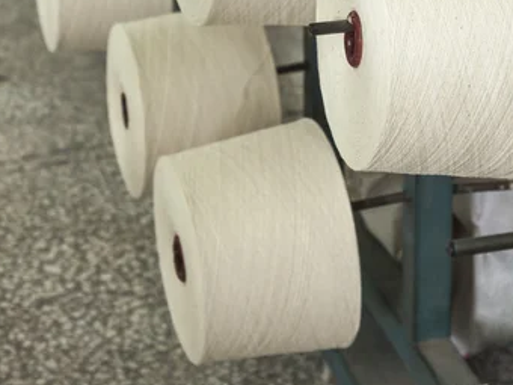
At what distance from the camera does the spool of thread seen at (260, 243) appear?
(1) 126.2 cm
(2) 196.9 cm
2
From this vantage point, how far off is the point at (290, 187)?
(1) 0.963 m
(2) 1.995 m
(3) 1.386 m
2
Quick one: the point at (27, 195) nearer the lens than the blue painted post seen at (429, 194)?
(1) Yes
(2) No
2
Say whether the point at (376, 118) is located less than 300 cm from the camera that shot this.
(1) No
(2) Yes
2
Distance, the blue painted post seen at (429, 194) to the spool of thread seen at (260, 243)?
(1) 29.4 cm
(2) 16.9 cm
2
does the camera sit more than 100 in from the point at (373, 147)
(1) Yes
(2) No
2
